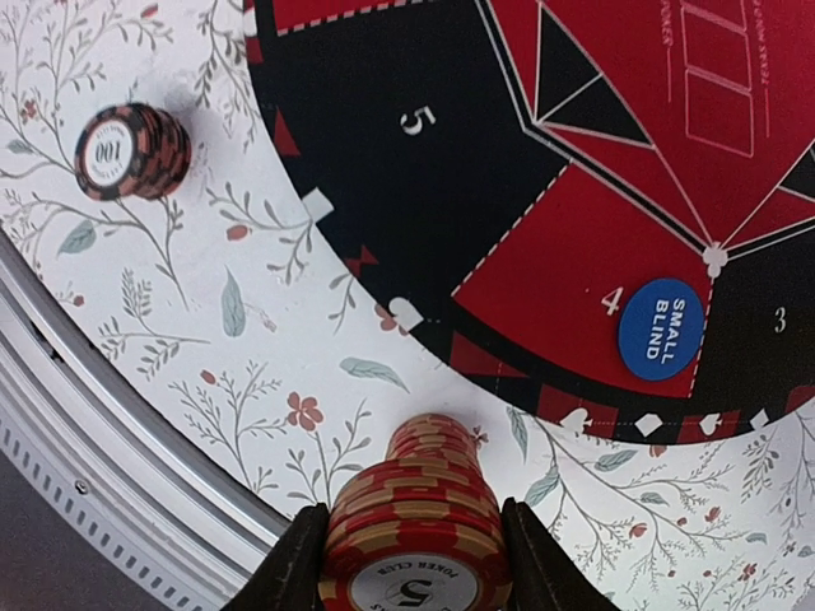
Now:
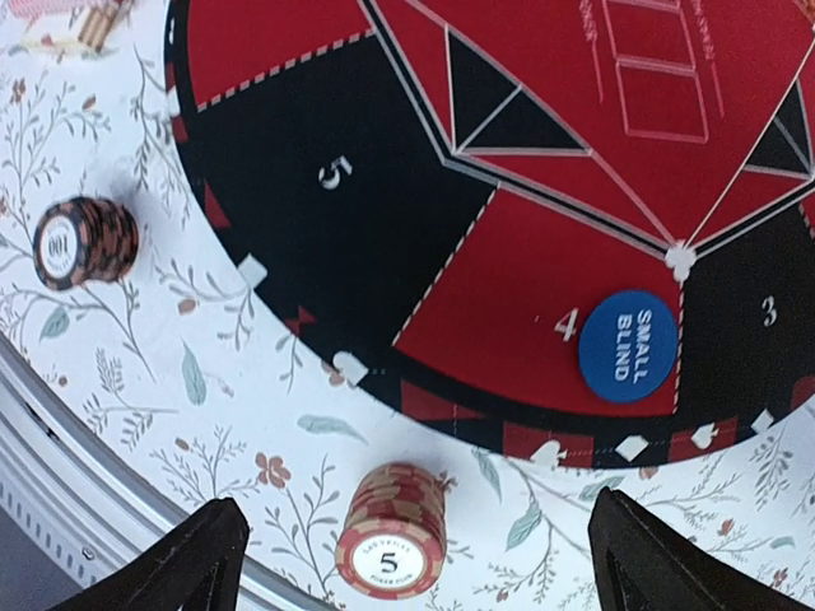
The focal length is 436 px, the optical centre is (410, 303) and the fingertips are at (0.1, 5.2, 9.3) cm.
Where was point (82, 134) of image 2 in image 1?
[137, 42]
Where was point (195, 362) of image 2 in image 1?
[237, 292]
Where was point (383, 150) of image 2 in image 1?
[468, 108]
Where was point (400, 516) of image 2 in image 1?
[450, 465]
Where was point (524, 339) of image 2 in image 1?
[572, 308]
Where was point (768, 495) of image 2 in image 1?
[752, 490]
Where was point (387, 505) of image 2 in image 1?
[438, 453]
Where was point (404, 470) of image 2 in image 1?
[444, 421]
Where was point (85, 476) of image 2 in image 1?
[90, 405]
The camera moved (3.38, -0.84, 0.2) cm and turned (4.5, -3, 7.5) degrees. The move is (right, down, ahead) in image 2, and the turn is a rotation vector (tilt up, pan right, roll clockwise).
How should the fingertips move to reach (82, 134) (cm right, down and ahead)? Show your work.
Match in image 1: (137, 42)
Lens distortion: too large to triangulate
Estimated depth: about 17.7 cm
Right of the camera: about -17.8 cm
Down from the camera: about -9.2 cm
From the fingertips = (right, down, depth) - fingertips = (-17.8, -9.2, 17.7) - (0.1, 5.2, 9.3) = (-17.9, -14.4, 8.4) cm
Would closing now pinch that exact spot? no
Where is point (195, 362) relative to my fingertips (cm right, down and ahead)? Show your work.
Match in image 1: (237, 292)
Lens distortion: too large to triangulate
Estimated depth: about 18.4 cm
Right of the camera: about -9.9 cm
Down from the camera: about 2.7 cm
From the fingertips = (right, down, depth) - fingertips = (-9.9, 2.7, 18.4) - (0.1, 5.2, 9.3) = (-10.0, -2.5, 9.1) cm
Would closing now pinch that exact spot? no
